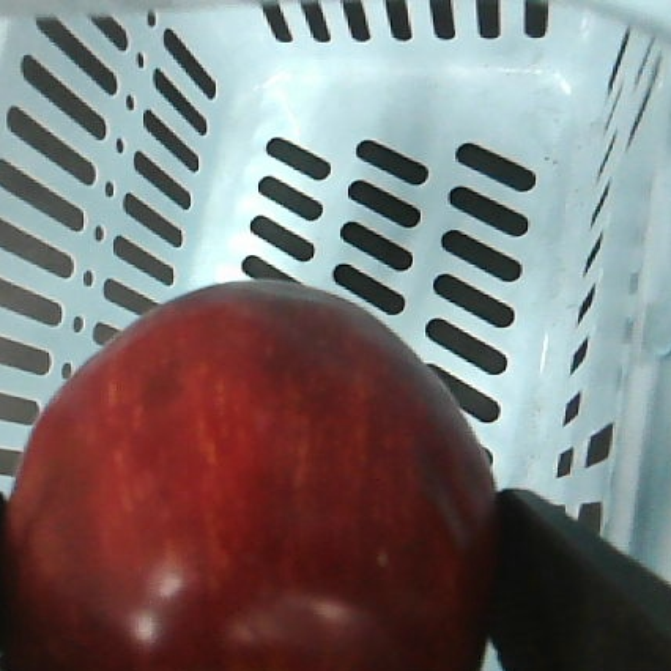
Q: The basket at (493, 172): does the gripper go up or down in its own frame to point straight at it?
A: Up
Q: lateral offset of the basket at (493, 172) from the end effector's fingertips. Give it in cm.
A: Right by 9.6 cm
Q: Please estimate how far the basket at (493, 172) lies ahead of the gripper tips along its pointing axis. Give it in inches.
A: 8.6 in
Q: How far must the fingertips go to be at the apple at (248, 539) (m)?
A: 0.034 m
